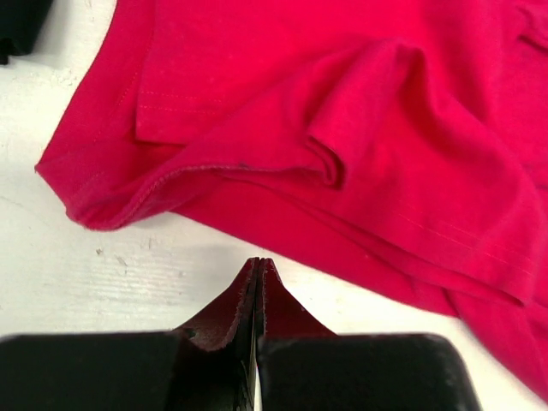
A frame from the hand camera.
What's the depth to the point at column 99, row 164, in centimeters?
Close to 14.3 centimeters.
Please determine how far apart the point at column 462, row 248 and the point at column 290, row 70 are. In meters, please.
Straight line: 0.133 meters.
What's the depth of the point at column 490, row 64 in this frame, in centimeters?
That's 17.7 centimeters.
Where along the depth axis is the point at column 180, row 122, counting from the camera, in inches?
It's about 6.6 inches away.
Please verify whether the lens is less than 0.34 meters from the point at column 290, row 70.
Yes
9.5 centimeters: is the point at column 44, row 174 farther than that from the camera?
Yes
